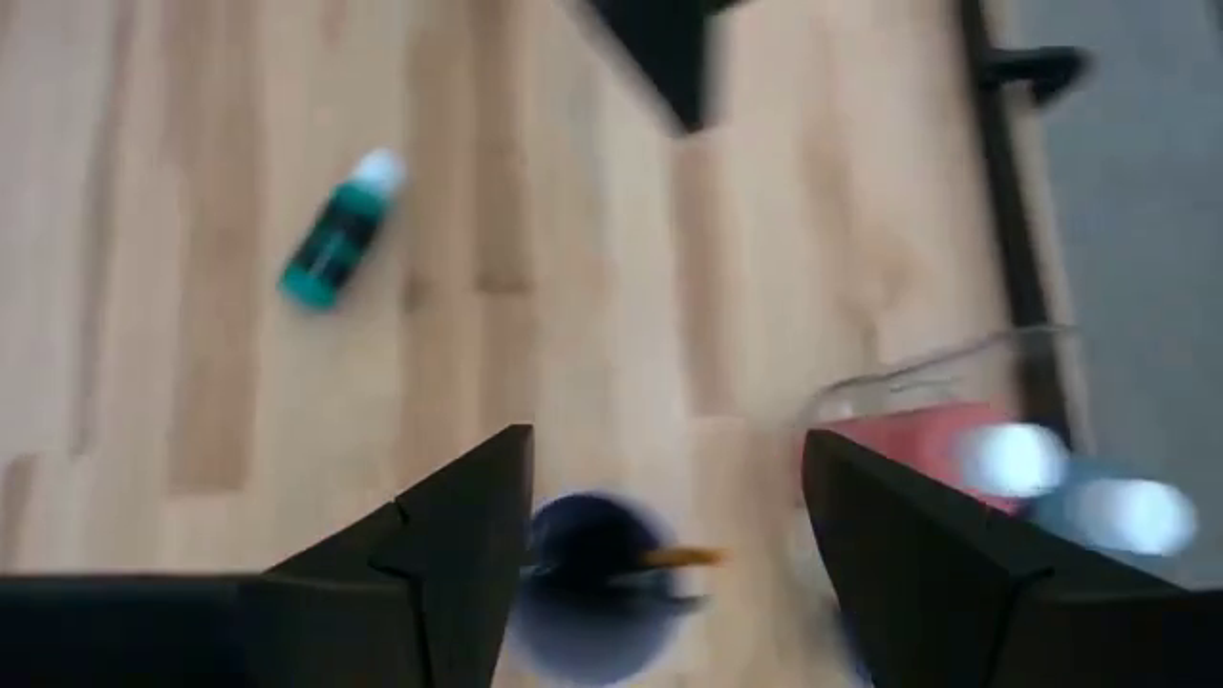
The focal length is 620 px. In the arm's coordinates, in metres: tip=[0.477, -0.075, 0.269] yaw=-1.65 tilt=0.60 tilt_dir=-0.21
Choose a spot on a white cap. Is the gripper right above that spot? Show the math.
White cap: at (1008, 451)
Spot straight below the gripper: (585, 487)
Gap right in the picture ≈ 0.148 m
Gap up in the picture ≈ 0.011 m
Picture right, in the arm's axes = (cos(yaw), sin(yaw)) = (cos(-1.65), sin(-1.65)) = (-0.079, -0.997)
Picture up, in the arm's axes = (-sin(yaw), cos(yaw)) = (0.997, -0.079)
Move = gap right × picture right + gap up × picture up = 0.148 × (-0.079, -0.997) + 0.011 × (0.997, -0.079) = (-0.001, -0.148) m
New position = tip + move = (0.477, -0.075) + (-0.001, -0.148) = (0.476, -0.223) m
Distance to move = √((-0.001)² + (-0.148)²) = 0.148 m
Lined up (within 0.02 m)? 0.148 ≥ 0.02, so no
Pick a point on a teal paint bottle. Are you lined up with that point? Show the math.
Teal paint bottle: at (325, 260)
Spot straight below the gripper: (585, 487)
Gap right in the picture ≈ -0.156 m
Gap up in the picture ≈ 0.127 m
Picture right, in the arm's axes = (cos(yaw), sin(yaw)) = (cos(-1.65), sin(-1.65)) = (-0.079, -0.997)
Picture up, in the arm's axes = (-sin(yaw), cos(yaw)) = (0.997, -0.079)
Move = gap right × picture right + gap up × picture up = -0.156 × (-0.079, -0.997) + 0.127 × (0.997, -0.079) = (0.139, 0.145) m
New position = tip + move = (0.477, -0.075) + (0.139, 0.145) = (0.616, 0.070) m
Distance to move = √(0.139² + 0.145²) = 0.201 m
Lined up (within 0.02 m)? 0.201 ≥ 0.02, so no
